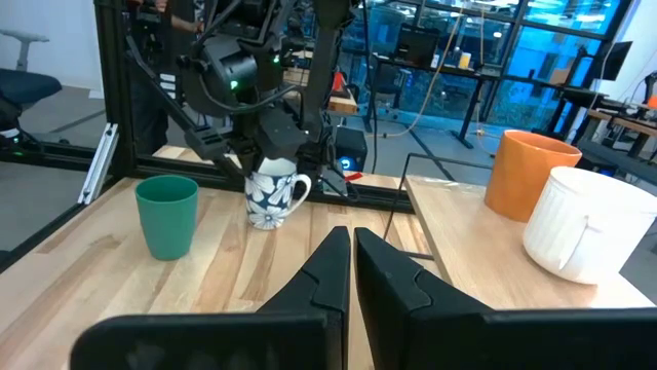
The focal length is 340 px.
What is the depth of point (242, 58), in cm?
34.9
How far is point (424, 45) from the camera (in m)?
3.860
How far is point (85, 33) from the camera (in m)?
3.601
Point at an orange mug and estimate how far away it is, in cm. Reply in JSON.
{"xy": [530, 153], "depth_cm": 38.0}
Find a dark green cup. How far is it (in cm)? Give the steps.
Pixel: (167, 193)
Edges: (166, 176), (166, 259)
Apparent span = 259 − 176 = 83 px
Actual span ≈ 11.6 cm
Distance = focal length × actual span / apparent span = 340 × 11.6 / 83 = 47.5 cm
